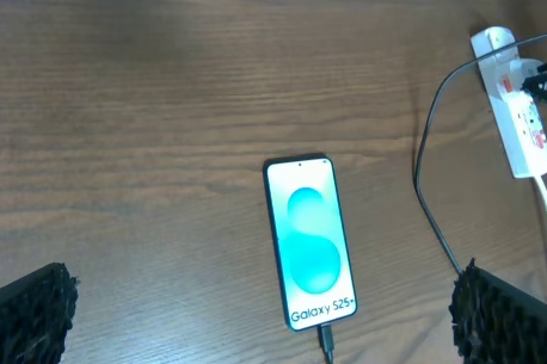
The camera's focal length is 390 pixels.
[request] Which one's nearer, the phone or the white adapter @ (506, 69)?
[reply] Going with the phone.
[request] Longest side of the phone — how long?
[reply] I make the phone about 15.9 cm.
